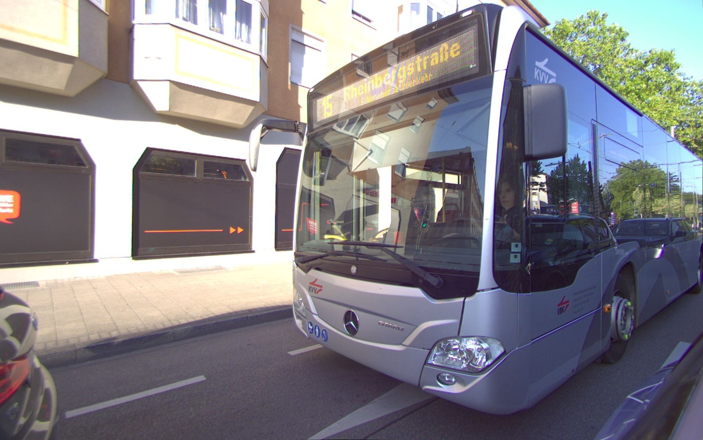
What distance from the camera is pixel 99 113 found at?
25.1ft

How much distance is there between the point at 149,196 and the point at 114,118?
174cm

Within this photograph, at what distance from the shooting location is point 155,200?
27.8 feet

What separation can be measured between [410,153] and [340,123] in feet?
3.09

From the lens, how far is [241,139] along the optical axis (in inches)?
384

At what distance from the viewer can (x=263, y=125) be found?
3.86 metres

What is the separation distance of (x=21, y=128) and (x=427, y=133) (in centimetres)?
785

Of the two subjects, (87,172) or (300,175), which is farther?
(87,172)

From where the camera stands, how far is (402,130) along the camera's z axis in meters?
3.14

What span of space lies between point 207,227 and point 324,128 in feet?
21.4

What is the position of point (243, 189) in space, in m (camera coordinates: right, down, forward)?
(-2.82, -0.68, 9.93)

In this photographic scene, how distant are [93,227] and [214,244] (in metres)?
2.63

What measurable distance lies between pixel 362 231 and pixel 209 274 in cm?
474

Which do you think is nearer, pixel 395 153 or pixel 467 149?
pixel 467 149

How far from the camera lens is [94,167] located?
7.68 meters

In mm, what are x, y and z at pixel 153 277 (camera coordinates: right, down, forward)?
(-4072, 1234, 7640)

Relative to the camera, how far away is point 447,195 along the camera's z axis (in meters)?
4.56

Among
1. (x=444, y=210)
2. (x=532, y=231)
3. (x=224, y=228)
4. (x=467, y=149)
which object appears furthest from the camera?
(x=224, y=228)

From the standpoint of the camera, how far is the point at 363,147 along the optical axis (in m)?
3.49

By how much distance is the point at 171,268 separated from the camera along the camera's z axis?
336 inches

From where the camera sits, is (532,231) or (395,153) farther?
(395,153)

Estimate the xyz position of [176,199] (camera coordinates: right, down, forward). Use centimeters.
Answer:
(-411, -39, 879)

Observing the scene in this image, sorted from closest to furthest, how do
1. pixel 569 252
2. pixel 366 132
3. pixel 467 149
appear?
pixel 467 149
pixel 569 252
pixel 366 132
